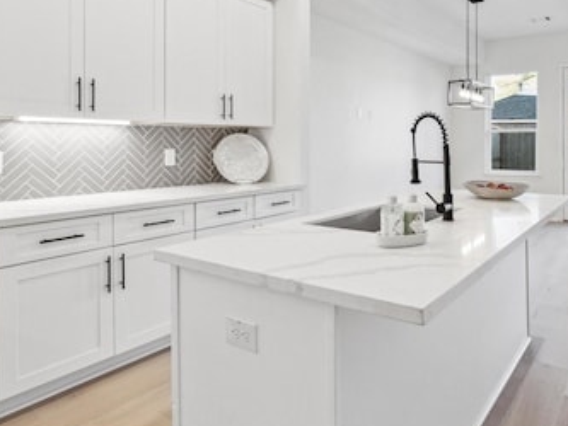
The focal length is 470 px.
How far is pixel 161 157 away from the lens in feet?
11.2

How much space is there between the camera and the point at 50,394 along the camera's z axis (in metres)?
2.51

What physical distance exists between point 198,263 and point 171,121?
186cm

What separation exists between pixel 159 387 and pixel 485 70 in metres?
6.65

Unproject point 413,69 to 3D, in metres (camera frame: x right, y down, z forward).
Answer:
(1.85, -2.04, 6.25)

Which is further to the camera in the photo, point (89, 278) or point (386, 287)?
point (89, 278)

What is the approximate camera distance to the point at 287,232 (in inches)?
69.2

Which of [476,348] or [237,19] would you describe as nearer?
[476,348]

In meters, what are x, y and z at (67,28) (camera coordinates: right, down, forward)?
(-1.10, -0.97, 2.51)

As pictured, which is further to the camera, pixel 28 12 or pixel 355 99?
pixel 355 99

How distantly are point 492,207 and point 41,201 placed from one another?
2.39 meters

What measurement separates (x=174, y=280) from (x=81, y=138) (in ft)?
5.95

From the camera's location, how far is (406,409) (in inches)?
57.5

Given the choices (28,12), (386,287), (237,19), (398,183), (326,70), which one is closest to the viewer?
(386,287)

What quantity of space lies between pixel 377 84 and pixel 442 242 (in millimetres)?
4422

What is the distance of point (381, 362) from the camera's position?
4.38ft

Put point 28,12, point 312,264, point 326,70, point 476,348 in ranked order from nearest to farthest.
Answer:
point 312,264 < point 476,348 < point 28,12 < point 326,70

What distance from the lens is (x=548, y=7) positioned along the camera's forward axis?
5.05 meters

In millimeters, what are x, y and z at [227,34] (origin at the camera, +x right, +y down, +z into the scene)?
(-383, -1272, 3280)

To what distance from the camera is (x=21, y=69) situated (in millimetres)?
2381

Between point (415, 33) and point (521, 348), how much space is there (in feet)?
12.5

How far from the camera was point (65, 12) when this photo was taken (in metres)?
2.49

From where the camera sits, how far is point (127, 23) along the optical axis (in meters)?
2.74
